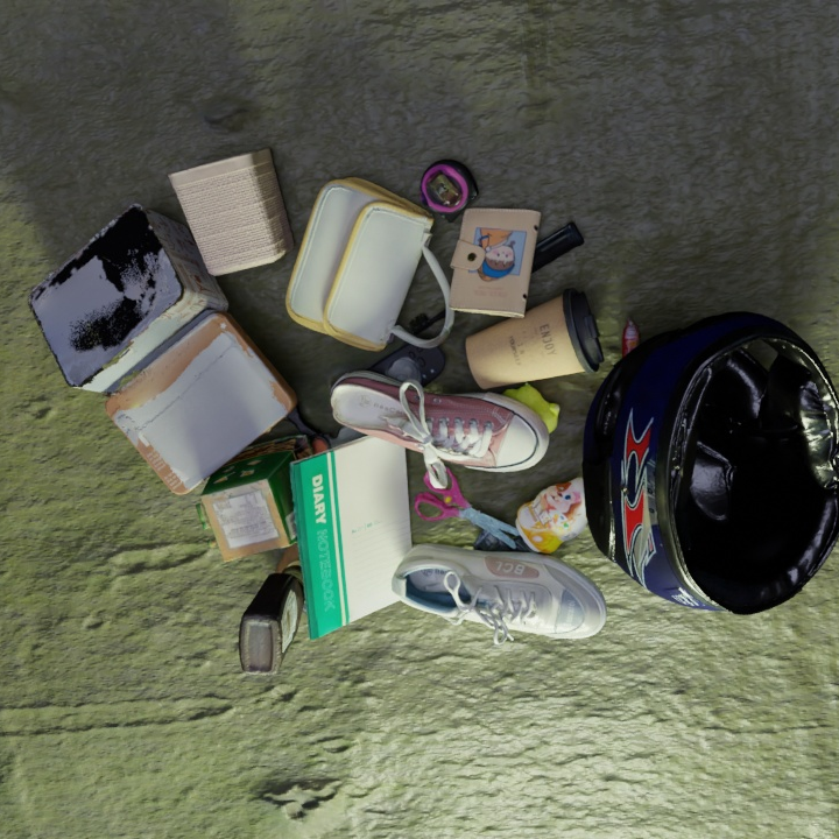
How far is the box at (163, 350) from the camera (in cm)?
113.1
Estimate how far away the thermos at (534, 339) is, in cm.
113.1
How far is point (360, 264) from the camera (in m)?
1.098
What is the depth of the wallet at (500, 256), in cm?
111.8
